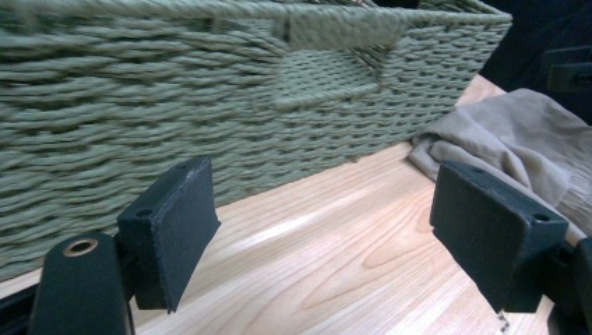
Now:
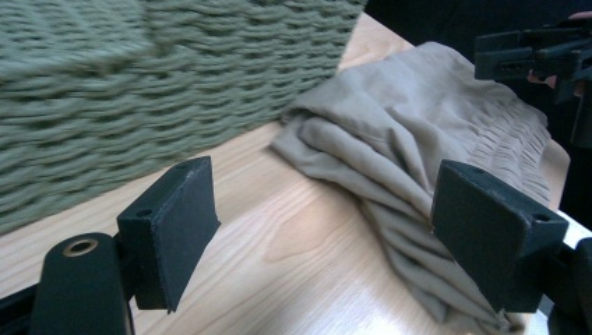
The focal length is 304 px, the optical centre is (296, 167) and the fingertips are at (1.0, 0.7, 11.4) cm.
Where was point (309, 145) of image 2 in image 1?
[436, 160]
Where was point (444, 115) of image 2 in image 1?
[542, 148]
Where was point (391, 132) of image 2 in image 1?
[505, 154]
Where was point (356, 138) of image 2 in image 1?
[476, 157]
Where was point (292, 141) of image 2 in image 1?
[424, 156]
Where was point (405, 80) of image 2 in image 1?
[505, 119]
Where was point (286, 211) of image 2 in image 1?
[425, 203]
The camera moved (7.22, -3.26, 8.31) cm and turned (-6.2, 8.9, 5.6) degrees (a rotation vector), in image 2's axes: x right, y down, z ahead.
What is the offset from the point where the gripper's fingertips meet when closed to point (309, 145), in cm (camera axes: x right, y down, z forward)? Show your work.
Match in image 1: (436, 160)
Lens distortion: small
With the camera's turn undone = (436, 160) rotated by (6.2, -8.9, -5.6) degrees = (381, 117)
Parallax in x = 381 - 309 = 72 px
Pixels from centre = 381 - 296 = 85 px
Depth = (focal length * move right - pixels from centre * move ahead) / parallax = (304 * 7.22 - 85 * 8.31) / 72 = (2194.88 - 706.35) / 72 = 1488.53 / 72 = 20.7 cm
Right of the camera = (x - centre x) * depth / focal length = (309 - 296) * 20.7 / 304 = 0.9 cm
Down from the camera = (y - centre y) * depth / focal length = (145 - 167) * 20.7 / 304 = -1.5 cm
Offset = (right, down, depth) - fingertips = (0.9, -1.5, 20.7) - (1.0, 0.7, 11.4) = (-0.1, -2.2, 9.3) cm
Between the fingers? no
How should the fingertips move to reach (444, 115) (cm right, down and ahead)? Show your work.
Match in image 1: (542, 148)
Lens distortion: small
With the camera's turn undone = (542, 148) rotated by (6.2, -8.9, -5.6) degrees = (471, 98)
Parallax in x = 471 - 444 = 27 px
Pixels from centre = 471 - 296 = 175 px
Depth = (focal length * move right - pixels from centre * move ahead) / parallax = (304 * 7.22 - 175 * 8.31) / 27 = (2194.88 - 1454.25) / 27 = 740.63 / 27 = 27.4 cm
Right of the camera: about 13.5 cm
Down from the camera: about -4.8 cm
Offset = (right, down, depth) - fingertips = (13.5, -4.8, 27.4) - (1.0, 0.7, 11.4) = (12.5, -5.5, 16.0) cm
Between the fingers? no
